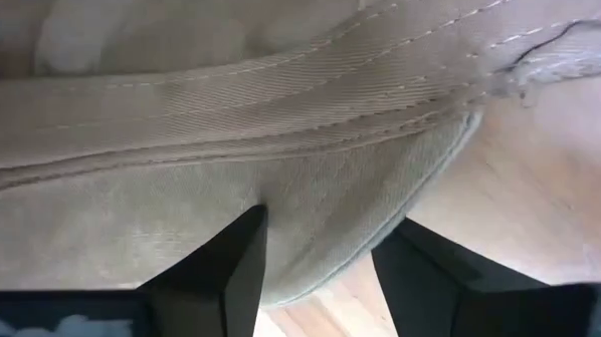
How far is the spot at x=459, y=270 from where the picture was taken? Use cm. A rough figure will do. About 6 centimetres.
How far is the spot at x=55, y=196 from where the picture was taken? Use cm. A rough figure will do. About 12 centimetres.
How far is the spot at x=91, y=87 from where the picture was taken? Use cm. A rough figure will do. About 11 centimetres.
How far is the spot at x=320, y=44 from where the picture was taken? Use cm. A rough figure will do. About 10 centimetres.
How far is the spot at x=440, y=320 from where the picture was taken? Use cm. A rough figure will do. About 7 centimetres.
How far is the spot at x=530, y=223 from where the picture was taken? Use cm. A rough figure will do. About 10 centimetres.
